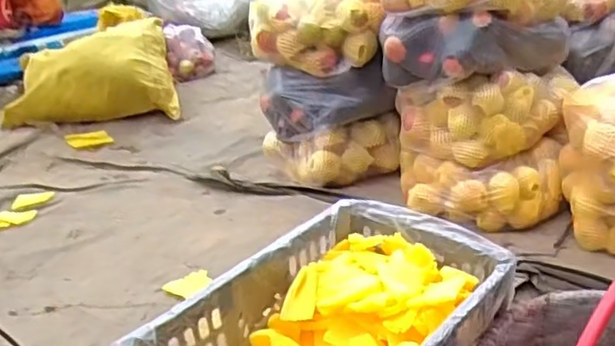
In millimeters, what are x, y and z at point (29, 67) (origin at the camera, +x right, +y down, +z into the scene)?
(-964, -362, 2454)

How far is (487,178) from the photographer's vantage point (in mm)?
1514

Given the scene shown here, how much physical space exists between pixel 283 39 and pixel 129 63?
88.8cm

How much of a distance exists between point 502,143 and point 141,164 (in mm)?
1210

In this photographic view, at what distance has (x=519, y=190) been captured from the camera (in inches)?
58.61

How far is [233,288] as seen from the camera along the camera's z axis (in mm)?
952

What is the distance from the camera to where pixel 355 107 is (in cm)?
175.5

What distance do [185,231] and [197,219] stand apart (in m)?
0.07

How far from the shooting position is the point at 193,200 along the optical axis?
1.81 m

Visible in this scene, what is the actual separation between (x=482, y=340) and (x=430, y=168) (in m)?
0.77

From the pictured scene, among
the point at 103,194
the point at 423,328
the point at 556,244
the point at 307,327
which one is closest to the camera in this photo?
the point at 423,328

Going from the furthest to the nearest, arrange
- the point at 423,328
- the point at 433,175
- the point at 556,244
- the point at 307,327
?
1. the point at 433,175
2. the point at 556,244
3. the point at 307,327
4. the point at 423,328

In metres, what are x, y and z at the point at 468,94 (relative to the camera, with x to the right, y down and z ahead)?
(0.405, -0.196, 1.537)

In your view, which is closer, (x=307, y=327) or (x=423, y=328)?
(x=423, y=328)

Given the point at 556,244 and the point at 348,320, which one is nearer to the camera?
the point at 348,320

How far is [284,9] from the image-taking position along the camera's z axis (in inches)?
65.70

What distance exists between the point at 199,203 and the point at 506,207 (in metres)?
0.84

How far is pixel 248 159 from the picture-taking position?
2047 mm

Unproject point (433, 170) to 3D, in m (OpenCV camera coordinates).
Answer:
(0.333, -0.007, 1.614)

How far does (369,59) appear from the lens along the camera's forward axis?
169.2cm

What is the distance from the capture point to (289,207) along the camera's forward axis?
67.06 inches

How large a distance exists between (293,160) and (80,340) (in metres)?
0.78
